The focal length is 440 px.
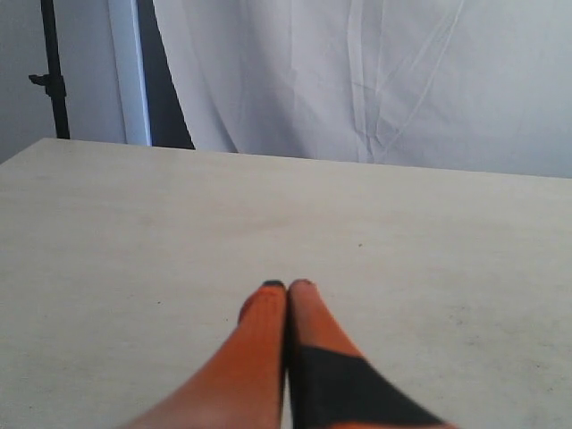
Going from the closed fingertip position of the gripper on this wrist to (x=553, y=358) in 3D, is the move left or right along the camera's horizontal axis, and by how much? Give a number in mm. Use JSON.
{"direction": "right", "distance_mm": 217}

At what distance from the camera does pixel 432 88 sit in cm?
76.0

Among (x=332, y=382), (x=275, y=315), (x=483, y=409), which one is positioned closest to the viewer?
(x=332, y=382)

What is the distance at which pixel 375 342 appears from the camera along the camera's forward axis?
369 mm

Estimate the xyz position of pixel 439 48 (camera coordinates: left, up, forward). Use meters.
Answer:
(-0.254, 0.240, 0.729)

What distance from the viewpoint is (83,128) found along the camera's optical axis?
0.93 meters

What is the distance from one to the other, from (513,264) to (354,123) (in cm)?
40.4

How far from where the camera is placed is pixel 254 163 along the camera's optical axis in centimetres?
68.0

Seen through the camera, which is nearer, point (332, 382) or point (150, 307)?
point (332, 382)

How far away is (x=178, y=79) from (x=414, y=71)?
0.43 metres

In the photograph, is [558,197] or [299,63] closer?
[558,197]

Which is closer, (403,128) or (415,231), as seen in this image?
(415,231)

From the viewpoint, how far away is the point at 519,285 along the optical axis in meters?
0.44

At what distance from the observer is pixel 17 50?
32.02 inches

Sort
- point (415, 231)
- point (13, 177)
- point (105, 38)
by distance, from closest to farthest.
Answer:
point (415, 231), point (13, 177), point (105, 38)

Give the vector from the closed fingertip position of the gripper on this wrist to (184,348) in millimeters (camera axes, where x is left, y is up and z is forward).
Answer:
(83, -92, 237)

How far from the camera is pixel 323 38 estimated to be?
745mm

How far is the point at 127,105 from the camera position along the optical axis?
3.354ft

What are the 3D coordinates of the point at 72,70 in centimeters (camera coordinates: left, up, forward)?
(42.0, 24.6, 87.9)

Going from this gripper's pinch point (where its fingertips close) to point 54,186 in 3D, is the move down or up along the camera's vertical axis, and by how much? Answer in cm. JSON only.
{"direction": "up", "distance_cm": 4.3}

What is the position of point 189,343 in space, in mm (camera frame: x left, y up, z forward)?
(77, -122, 361)

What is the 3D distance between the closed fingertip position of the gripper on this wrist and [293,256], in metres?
0.35

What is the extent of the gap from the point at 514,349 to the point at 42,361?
1.239ft

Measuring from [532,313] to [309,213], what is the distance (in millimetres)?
257

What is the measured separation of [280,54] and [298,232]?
1.263 ft

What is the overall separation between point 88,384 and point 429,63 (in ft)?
2.21

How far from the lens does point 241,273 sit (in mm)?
441
